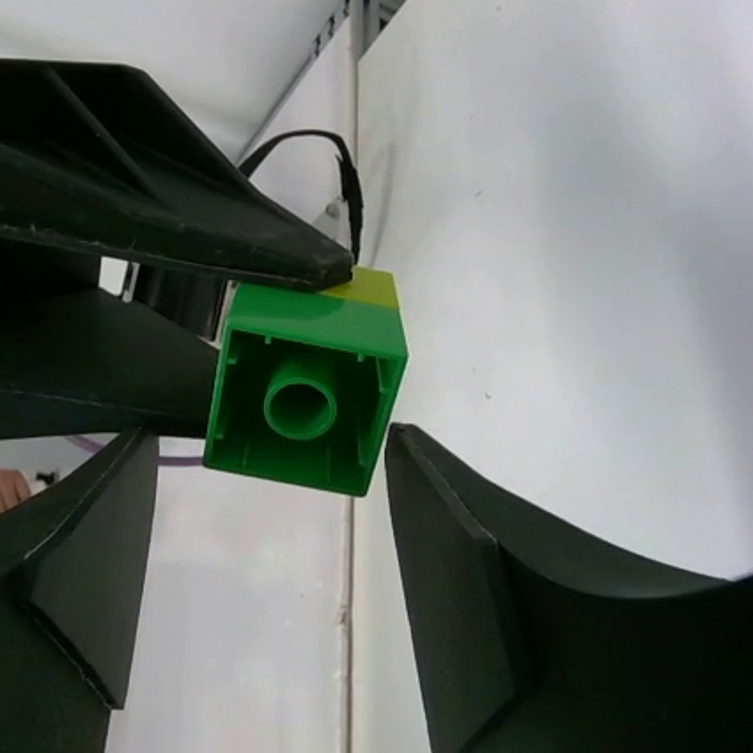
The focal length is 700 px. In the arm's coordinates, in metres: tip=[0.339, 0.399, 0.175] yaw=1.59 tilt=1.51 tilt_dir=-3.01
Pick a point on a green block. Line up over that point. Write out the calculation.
Green block: at (305, 408)
Spot straight below the gripper: (270, 437)
Error right in the image ≈ 0.022 m
Error up in the image ≈ -0.004 m
Image right, in the arm's axes = (cos(yaw), sin(yaw)) = (cos(1.59), sin(1.59)) = (-0.019, 1.000)
Image up, in the arm's axes = (-sin(yaw), cos(yaw)) = (-1.000, -0.019)
Move = error right · image right + error up · image up = 0.022 · (-0.019, 1.000) + (-0.004) · (-1.000, -0.019) = (0.004, 0.022) m
New position = tip + move = (0.339, 0.399) + (0.004, 0.022) = (0.343, 0.421) m
Length of the move = √(0.004² + 0.022²) = 0.022 m
Already lined up (within 0.02 m)? 0.022 ≥ 0.02, so no
